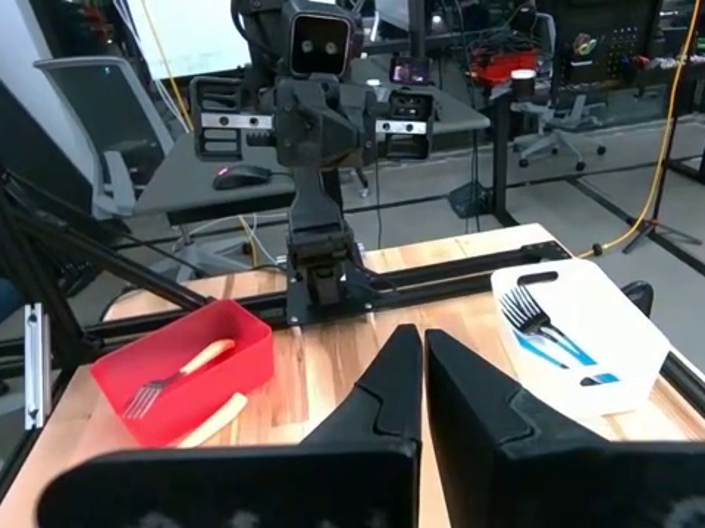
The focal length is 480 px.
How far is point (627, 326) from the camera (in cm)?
52.2
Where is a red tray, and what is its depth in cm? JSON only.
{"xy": [153, 357], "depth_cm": 58.9}
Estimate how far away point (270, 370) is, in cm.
59.2
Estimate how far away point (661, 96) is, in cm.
395.3
